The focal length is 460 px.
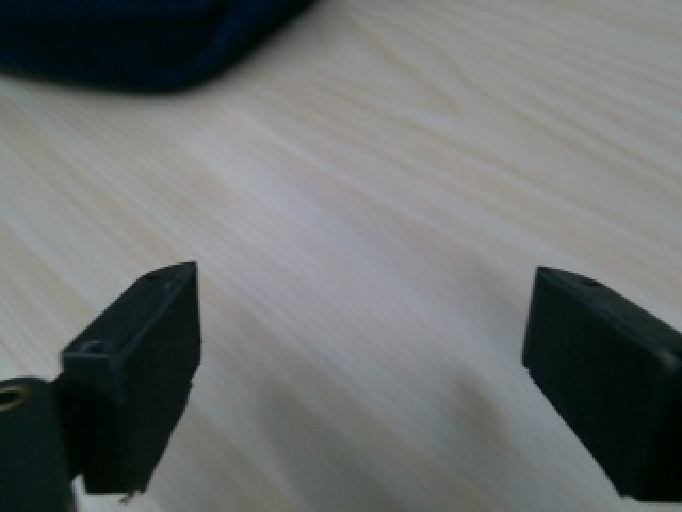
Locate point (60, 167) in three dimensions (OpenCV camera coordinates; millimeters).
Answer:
(-98, -31, 157)

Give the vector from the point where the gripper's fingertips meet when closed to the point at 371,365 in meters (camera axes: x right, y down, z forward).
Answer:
(0.005, 0.023, 0.012)

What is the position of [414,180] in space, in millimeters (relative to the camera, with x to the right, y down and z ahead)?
(24, -25, 154)

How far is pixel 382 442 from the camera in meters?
0.115

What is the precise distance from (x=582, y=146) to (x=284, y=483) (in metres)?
0.142

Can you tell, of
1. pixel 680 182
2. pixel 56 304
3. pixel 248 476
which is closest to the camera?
pixel 248 476

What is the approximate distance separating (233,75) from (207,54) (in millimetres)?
12

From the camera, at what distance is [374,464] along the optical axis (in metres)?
0.113

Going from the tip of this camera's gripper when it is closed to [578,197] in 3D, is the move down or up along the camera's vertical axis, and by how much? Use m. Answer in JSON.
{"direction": "up", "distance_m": 0.025}

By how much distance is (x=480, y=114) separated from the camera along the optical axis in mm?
168

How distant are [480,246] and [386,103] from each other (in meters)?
0.066

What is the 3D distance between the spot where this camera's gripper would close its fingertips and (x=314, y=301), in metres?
0.024

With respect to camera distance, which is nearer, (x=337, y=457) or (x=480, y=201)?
(x=337, y=457)

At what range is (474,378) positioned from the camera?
4.84 inches

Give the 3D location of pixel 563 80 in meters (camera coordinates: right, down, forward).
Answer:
(0.083, -0.066, 0.177)

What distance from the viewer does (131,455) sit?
6.4cm

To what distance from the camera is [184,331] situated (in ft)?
0.276

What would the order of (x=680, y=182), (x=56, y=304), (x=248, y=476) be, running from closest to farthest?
(x=248, y=476) < (x=56, y=304) < (x=680, y=182)

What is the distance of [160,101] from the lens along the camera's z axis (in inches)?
6.79

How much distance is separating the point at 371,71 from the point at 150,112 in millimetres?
86

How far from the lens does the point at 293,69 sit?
181mm

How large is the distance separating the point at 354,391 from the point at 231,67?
134 millimetres

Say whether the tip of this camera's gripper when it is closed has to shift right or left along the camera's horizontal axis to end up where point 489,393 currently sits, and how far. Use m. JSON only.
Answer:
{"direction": "right", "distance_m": 0.035}

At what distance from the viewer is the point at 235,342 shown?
0.416 feet

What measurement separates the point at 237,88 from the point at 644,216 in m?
0.146

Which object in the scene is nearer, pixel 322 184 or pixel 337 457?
pixel 337 457

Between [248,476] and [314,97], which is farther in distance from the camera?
[314,97]
